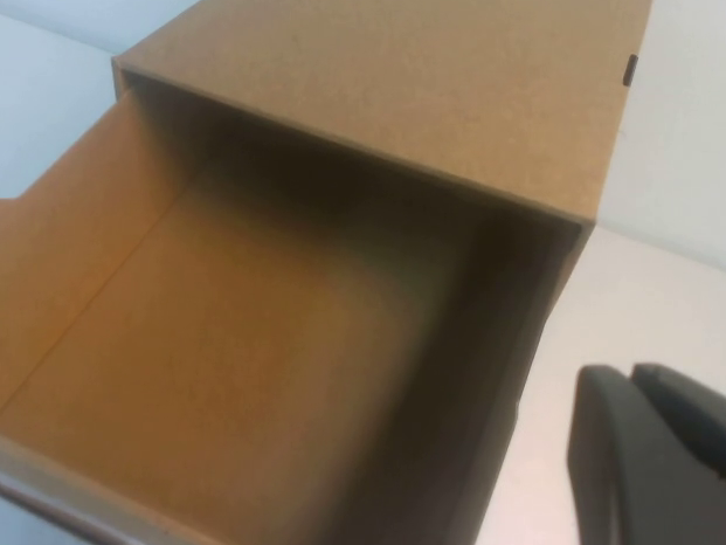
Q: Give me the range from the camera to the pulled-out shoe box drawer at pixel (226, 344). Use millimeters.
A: 457 millimeters.
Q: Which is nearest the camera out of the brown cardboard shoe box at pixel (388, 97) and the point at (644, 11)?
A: The brown cardboard shoe box at pixel (388, 97).
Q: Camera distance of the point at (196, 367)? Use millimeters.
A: 447 millimeters.
